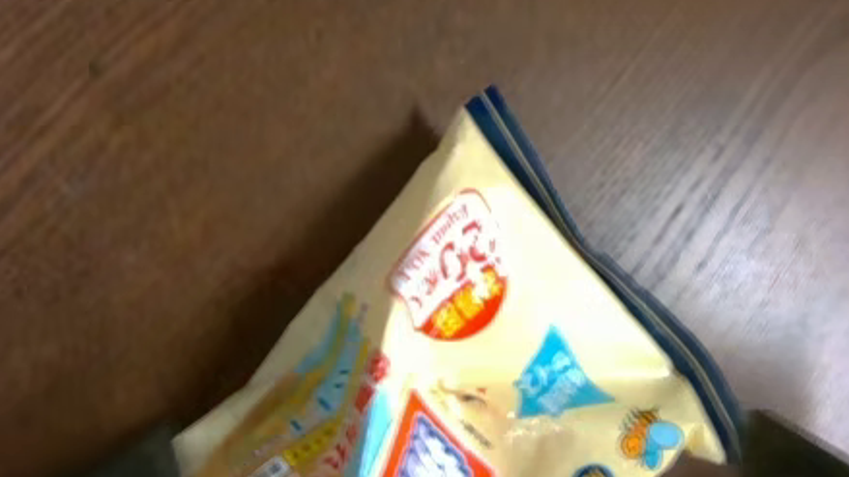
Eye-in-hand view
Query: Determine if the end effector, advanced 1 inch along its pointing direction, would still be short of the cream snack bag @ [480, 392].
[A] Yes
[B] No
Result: [A]
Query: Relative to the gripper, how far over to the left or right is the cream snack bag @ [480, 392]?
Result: right 0.2 inches
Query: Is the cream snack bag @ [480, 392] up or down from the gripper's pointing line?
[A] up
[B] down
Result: [B]
